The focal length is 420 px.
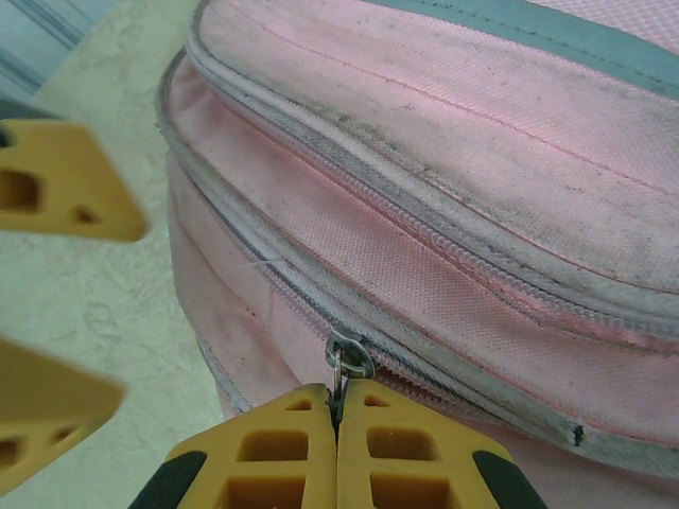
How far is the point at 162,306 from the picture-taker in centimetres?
27.2

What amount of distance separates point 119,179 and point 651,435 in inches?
5.75

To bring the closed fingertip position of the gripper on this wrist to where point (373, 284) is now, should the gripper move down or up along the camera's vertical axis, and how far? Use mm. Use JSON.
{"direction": "up", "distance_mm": 26}

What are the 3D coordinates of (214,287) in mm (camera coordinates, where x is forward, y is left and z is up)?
(158, 46, -14)

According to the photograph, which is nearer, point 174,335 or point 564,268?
point 564,268

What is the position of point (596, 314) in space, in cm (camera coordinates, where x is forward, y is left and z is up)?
(8.3, -5.2, -1.2)

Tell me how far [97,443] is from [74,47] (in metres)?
0.477

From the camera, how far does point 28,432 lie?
115mm

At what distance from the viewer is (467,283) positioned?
94 mm

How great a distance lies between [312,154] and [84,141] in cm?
6.2

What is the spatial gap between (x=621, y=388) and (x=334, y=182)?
0.081m

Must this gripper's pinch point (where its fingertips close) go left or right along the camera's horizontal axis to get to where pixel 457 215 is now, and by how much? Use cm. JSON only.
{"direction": "right", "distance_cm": 2.7}

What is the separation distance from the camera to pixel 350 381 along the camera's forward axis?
0.294 feet

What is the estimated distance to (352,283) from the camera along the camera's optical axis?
99mm

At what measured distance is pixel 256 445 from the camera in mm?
70

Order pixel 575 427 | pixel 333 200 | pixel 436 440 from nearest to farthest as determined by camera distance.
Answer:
pixel 436 440, pixel 575 427, pixel 333 200

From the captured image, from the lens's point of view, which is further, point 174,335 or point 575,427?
point 174,335

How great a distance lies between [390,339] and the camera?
0.092m

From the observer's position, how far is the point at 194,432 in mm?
228

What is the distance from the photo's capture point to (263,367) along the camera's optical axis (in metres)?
0.136

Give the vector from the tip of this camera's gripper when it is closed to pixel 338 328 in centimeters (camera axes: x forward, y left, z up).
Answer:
(0.3, 0.0, 1.6)

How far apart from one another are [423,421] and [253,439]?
29 mm

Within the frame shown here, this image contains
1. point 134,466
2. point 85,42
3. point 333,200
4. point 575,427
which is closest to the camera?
point 575,427

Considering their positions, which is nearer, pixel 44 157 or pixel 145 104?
pixel 44 157

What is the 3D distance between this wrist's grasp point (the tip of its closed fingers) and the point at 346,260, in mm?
33

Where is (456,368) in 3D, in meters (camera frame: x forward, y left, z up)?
(0.089, -0.026, -0.025)

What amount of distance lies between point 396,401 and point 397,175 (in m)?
0.052
